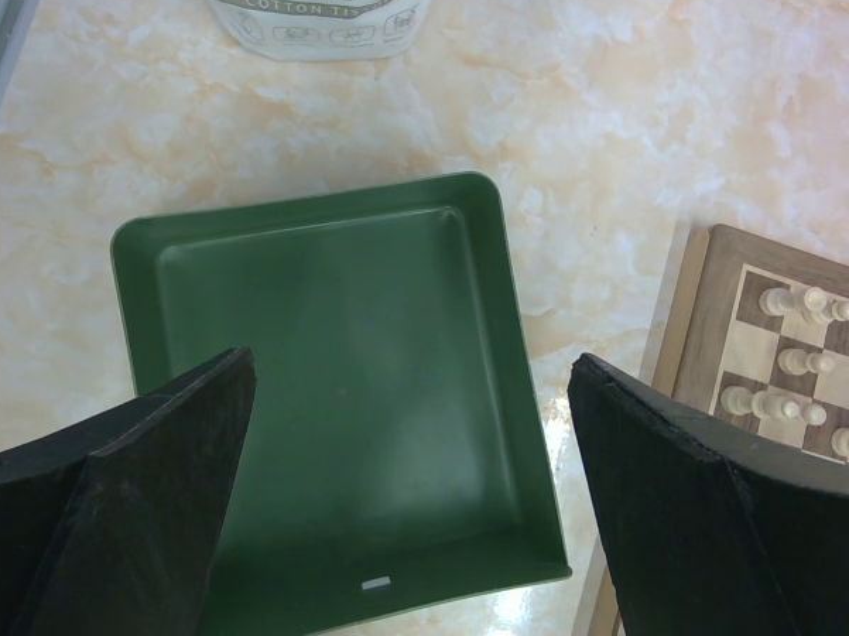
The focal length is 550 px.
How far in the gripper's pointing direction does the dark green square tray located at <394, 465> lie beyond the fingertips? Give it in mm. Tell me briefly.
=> 45 mm more.
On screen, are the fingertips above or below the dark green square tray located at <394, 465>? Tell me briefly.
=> In the picture, the fingertips are above the dark green square tray located at <394, 465>.
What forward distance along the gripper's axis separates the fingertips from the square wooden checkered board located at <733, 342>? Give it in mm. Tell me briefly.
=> 105 mm in the pointing direction.
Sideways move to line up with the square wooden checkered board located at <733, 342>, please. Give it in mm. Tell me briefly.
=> It comes to 190 mm right.
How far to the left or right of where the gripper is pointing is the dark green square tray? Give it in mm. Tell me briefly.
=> It comes to 7 mm left.
